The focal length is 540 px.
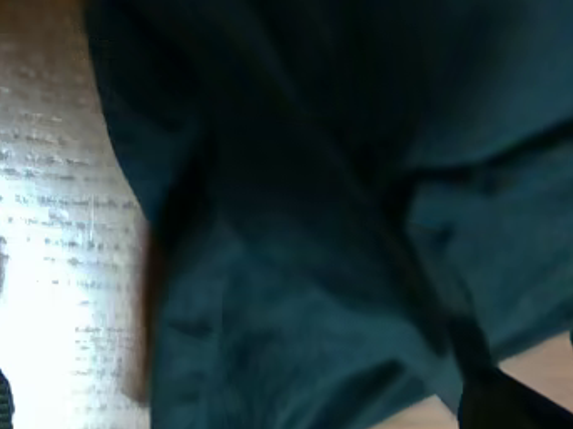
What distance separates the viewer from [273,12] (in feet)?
0.32

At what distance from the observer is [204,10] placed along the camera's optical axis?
0.298 ft

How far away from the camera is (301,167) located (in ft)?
0.36

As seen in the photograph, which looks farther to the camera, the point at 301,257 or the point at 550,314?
the point at 550,314

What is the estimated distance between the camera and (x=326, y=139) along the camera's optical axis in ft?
0.38

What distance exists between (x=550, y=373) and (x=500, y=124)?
147 mm

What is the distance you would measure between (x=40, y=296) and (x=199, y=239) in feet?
0.12

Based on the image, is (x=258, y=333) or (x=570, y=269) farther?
(x=570, y=269)

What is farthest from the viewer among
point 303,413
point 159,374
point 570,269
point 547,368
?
point 547,368

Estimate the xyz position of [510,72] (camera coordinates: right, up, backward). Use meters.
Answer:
(0.050, 0.032, -0.127)

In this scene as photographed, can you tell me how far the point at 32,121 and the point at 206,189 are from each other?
3.4 centimetres

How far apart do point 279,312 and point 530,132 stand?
2.98 inches

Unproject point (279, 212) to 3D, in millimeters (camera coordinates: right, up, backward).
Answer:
(-2, 0, -111)

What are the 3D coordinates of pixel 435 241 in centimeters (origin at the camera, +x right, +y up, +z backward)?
(3.7, -0.7, -14.4)

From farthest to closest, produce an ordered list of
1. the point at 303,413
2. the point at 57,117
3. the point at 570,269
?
the point at 570,269
the point at 303,413
the point at 57,117

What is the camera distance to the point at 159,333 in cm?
11.3

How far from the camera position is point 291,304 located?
0.414 feet

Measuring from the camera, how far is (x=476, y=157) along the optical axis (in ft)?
0.44

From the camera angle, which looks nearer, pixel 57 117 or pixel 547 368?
pixel 57 117

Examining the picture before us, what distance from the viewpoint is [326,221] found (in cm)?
11.7

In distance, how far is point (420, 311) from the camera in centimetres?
14.0

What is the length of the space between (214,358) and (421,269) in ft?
0.19

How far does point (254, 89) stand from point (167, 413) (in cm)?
7.2
